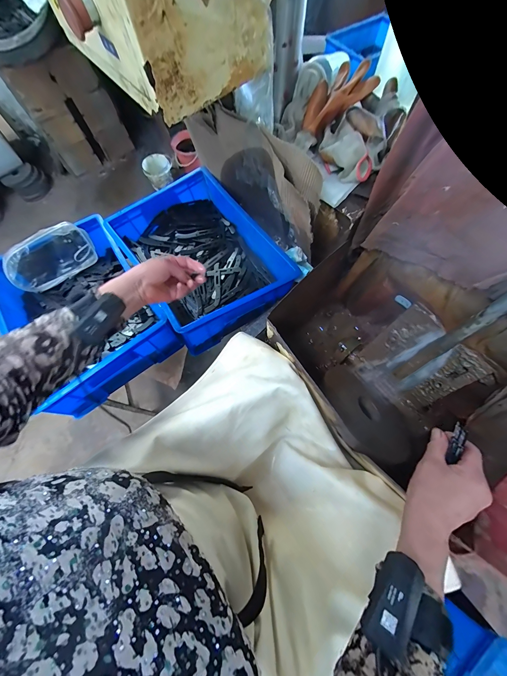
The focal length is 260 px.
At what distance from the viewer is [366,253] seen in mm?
456

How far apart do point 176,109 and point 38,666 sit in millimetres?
518

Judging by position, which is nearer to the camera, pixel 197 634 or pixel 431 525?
pixel 197 634

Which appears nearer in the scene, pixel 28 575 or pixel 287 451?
pixel 28 575

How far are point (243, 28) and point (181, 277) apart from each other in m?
0.334

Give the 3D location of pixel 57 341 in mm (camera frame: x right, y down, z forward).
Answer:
(-248, 4, 334)

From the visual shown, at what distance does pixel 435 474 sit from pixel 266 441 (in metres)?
0.234

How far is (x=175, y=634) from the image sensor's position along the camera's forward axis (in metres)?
0.167

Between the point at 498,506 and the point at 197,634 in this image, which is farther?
the point at 498,506

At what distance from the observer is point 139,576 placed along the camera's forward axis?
177 millimetres

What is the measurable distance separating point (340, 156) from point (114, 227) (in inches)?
22.53

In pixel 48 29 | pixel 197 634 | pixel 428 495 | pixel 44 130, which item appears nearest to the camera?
pixel 197 634

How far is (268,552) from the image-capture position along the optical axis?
374 mm

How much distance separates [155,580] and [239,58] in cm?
57.2

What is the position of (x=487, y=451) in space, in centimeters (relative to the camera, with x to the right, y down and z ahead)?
(39.3, 19.1, 44.3)

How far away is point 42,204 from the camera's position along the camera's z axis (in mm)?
1720

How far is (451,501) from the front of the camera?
11.55 inches

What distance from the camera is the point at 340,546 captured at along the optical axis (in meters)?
0.357

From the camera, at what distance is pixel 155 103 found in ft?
1.117

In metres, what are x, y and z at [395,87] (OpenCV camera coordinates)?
(0.253, -0.446, 0.472)

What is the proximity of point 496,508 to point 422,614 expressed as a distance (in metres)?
0.215

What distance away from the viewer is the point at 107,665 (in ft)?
0.470

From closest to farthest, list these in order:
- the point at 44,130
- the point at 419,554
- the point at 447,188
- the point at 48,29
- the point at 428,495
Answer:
the point at 419,554, the point at 428,495, the point at 447,188, the point at 48,29, the point at 44,130
